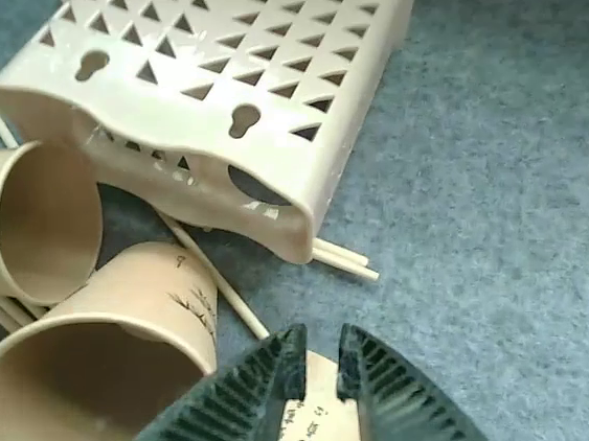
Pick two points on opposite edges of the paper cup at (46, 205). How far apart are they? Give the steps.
True size ≈ 7.1 cm
Edge pixels: (46, 143), (46, 304)
Size in the image = 304 − 143 = 161 px
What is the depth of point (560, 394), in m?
0.237
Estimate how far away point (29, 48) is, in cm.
19.8
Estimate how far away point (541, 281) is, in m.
0.256
